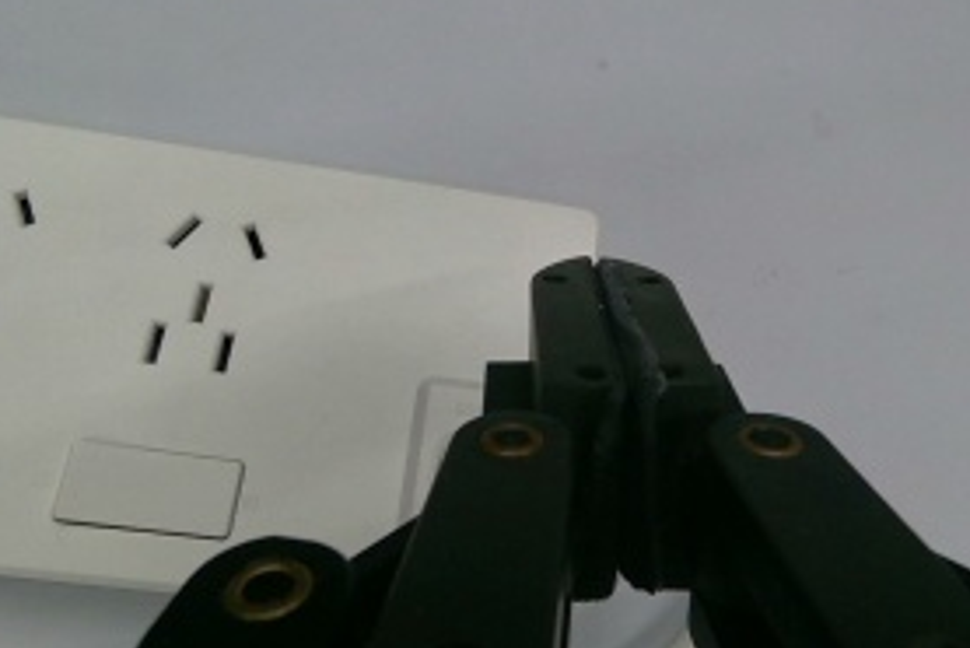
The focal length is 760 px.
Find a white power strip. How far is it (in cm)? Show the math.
Pixel: (148, 341)
Opposite edges: (132, 583), (200, 150)
Span in pixels = sqrt((200 - 132)^2 + (583 - 150)^2) = 438 px
Physical span: about 8.4 cm
Distance = focal length * physical span / span in pixels = 760 * 8.4 / 438 = 14.6 cm
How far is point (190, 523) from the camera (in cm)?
13.1
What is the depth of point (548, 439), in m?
0.075
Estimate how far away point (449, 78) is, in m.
0.201
